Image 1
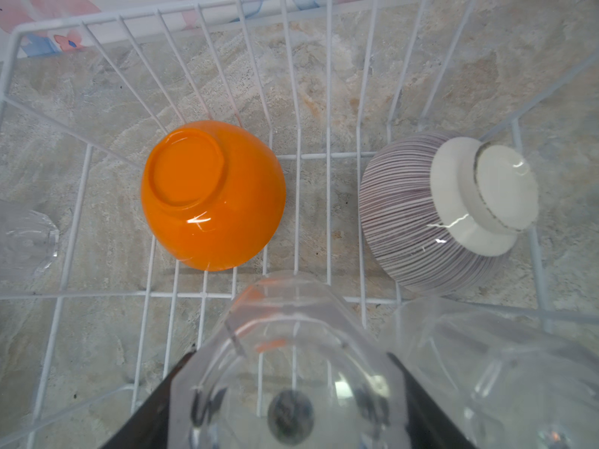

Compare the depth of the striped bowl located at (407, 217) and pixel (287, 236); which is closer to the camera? The striped bowl located at (407, 217)
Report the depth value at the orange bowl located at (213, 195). 6.3 in
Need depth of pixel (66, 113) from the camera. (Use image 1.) 11.3 in
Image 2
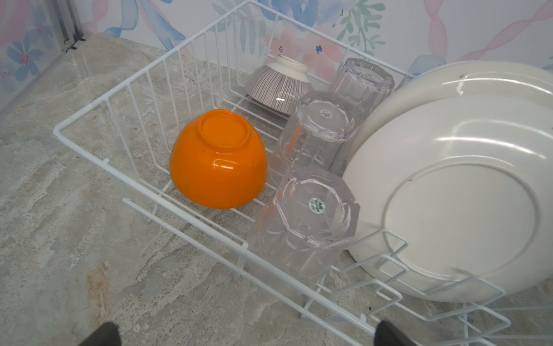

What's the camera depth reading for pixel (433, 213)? 9.7 in
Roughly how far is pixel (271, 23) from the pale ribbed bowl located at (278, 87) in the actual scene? 6.3 in
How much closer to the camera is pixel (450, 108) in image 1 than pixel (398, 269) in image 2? 1.6 in
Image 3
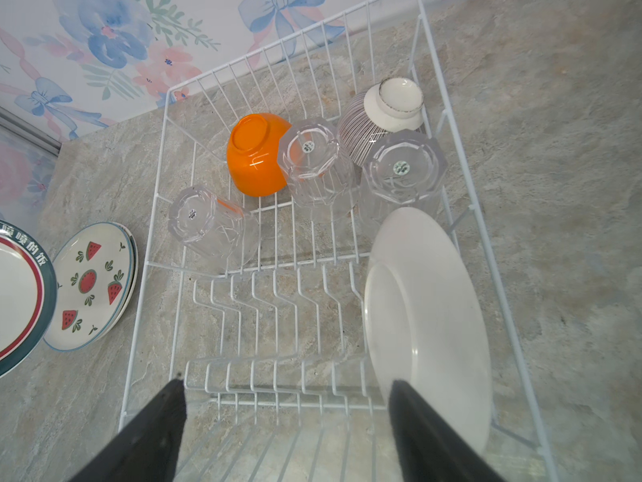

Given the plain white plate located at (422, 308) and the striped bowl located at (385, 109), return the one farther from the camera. The striped bowl
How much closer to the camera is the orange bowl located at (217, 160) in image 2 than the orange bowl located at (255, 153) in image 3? 3.2 in
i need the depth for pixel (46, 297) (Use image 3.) 10.6 in
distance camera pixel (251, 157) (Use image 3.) 13.5 in
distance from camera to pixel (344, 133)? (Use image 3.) 12.9 in
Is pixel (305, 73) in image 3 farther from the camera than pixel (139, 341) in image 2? Yes
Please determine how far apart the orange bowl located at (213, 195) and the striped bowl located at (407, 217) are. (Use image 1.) 4.7 in
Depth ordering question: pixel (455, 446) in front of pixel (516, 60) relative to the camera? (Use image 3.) Yes
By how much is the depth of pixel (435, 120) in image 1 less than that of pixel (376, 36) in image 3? 8.1 in
